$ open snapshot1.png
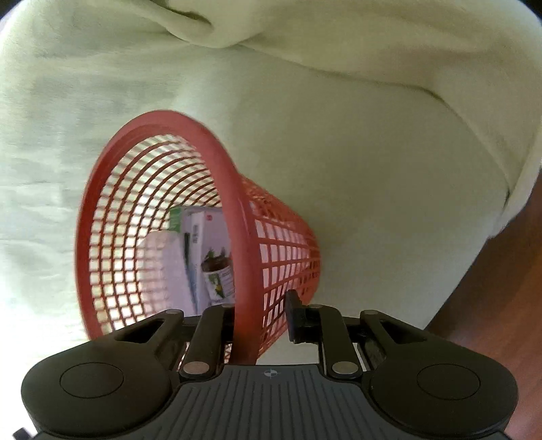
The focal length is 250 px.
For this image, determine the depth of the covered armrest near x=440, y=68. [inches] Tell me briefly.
About 6.5 inches from the camera.

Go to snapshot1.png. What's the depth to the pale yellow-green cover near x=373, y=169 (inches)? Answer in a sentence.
It's roughly 9.0 inches from the lens.

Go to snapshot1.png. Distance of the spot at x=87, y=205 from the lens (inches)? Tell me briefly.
Close to 6.7 inches.

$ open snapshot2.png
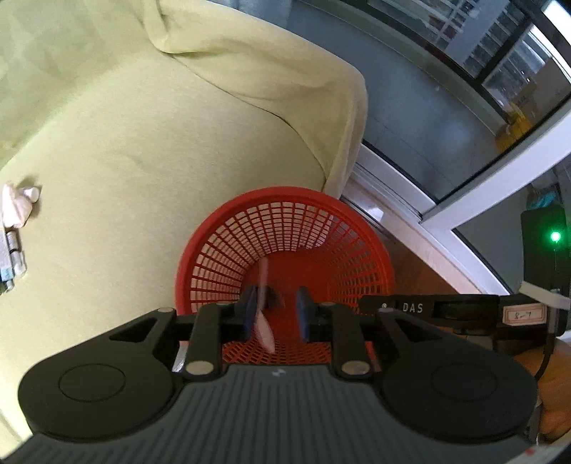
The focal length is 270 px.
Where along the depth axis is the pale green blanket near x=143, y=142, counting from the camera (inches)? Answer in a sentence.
I'd estimate 15.8 inches.

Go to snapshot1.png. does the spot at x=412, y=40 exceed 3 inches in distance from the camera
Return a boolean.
True

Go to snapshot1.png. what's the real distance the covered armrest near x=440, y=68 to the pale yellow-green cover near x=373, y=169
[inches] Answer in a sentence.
It comes to 5.4 inches.

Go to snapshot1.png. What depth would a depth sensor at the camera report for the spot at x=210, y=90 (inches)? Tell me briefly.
About 13.4 inches.

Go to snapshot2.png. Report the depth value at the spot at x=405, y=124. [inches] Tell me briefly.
About 33.6 inches.

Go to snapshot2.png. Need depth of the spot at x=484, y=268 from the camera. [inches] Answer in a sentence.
The camera is 36.0 inches from the spot at x=484, y=268.

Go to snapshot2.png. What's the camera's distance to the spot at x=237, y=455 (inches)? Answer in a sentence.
I'd estimate 1.4 inches.

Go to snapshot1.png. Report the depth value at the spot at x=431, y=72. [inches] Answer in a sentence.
The depth is 6.9 inches.

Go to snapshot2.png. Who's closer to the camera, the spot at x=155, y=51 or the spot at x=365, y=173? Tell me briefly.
The spot at x=155, y=51, by the look of it.

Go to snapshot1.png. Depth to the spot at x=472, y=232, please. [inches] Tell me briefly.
7.7 inches or so.

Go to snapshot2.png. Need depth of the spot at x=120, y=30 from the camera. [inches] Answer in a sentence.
It's 15.4 inches away.

